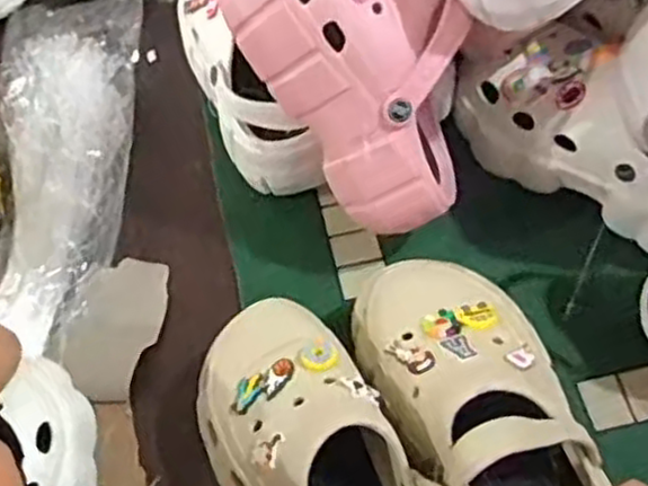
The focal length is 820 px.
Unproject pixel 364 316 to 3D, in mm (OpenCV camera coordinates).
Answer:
(29, 53, 577)

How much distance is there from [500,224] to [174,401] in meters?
0.342

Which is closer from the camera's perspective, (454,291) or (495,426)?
(495,426)

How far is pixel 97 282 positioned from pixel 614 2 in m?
0.473

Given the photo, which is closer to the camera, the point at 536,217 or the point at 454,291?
the point at 454,291

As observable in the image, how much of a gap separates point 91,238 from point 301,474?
30.5 centimetres

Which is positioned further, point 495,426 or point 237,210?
point 237,210

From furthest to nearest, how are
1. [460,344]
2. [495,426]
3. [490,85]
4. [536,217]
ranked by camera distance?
[536,217] → [490,85] → [460,344] → [495,426]

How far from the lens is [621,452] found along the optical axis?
1.894 ft

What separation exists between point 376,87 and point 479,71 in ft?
0.521

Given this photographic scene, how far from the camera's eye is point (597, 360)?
608 millimetres

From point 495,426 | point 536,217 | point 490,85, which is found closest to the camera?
point 495,426

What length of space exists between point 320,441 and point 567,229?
360mm

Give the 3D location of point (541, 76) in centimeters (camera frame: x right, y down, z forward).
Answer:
(17.0, -12.8, 66.6)

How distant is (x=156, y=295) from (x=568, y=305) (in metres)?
0.324

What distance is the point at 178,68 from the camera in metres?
0.790

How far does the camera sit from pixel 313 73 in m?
0.557

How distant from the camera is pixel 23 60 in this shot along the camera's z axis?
0.784 metres

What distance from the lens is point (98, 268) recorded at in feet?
2.206

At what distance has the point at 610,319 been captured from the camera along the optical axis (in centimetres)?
61.9

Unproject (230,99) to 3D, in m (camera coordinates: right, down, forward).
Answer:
(-0.075, -0.112, 0.673)

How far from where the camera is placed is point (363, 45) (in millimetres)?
560

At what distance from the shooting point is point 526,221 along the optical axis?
75.6cm
